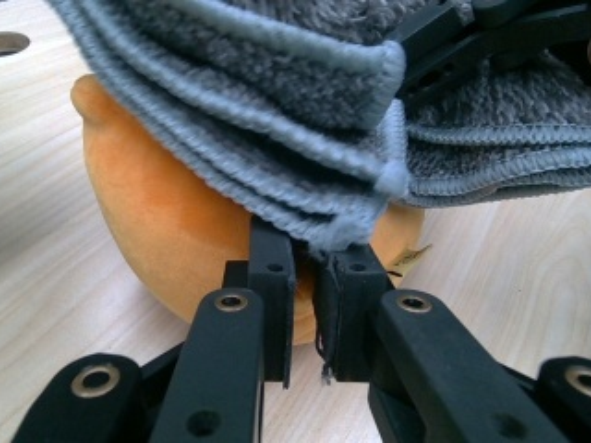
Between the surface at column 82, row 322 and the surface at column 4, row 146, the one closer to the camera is the surface at column 82, row 322.
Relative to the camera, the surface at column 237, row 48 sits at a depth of 9.2cm.
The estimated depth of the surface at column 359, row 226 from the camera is 8.6cm.
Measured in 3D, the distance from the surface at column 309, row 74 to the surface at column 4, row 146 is 24.4cm.
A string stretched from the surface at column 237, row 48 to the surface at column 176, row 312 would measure 8.6cm.
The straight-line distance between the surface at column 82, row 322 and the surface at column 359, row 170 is 14.8cm.
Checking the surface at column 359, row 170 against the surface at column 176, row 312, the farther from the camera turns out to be the surface at column 176, row 312.
